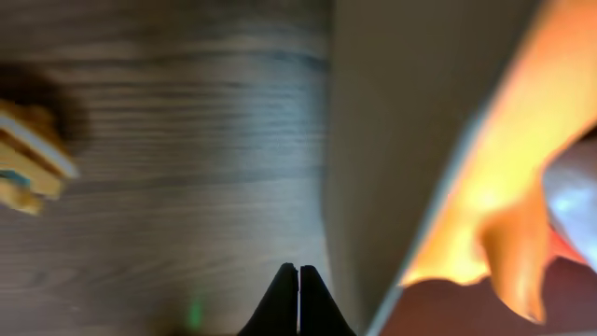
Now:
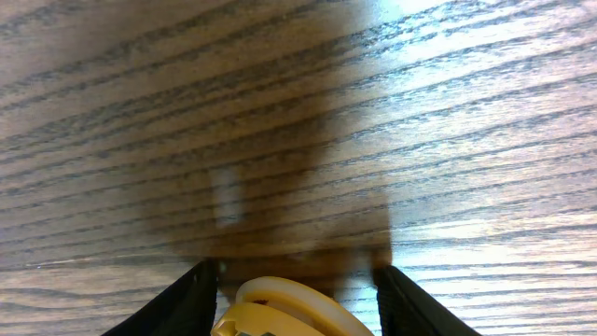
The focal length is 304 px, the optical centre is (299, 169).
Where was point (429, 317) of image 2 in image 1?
on the gripper
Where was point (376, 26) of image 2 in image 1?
out of view
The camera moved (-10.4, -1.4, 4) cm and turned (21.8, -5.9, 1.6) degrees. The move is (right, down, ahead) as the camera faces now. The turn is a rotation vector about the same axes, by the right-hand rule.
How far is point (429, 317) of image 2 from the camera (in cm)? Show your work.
Match in image 1: it moves with the camera, so can't triangulate
Depth ≈ 6.3 cm
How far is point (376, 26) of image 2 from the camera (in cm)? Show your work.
Match in image 1: out of view, so can't triangulate
Depth ≈ 6.8 cm
